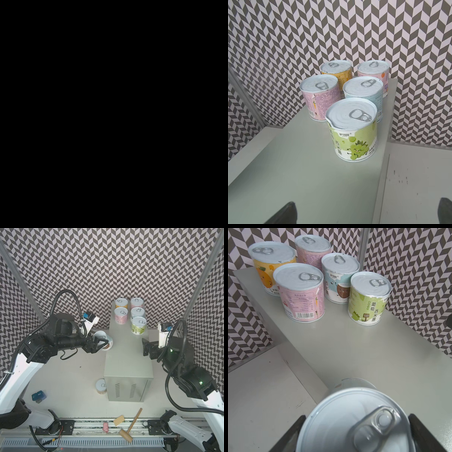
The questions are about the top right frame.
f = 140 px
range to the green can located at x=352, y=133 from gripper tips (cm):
9.5
